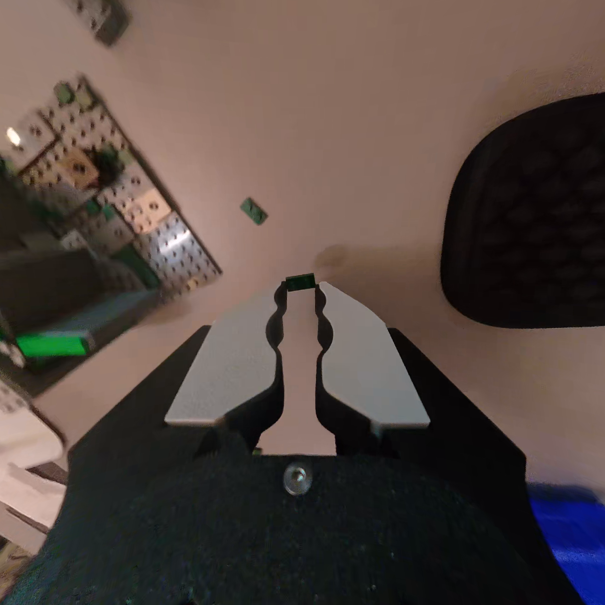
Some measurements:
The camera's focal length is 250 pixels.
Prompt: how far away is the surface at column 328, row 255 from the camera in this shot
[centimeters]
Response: 17.2 centimeters

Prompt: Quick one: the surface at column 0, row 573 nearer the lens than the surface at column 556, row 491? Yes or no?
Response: no

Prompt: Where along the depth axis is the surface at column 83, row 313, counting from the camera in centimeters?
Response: 14.7 centimeters

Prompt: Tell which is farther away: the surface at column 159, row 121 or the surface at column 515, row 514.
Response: the surface at column 159, row 121

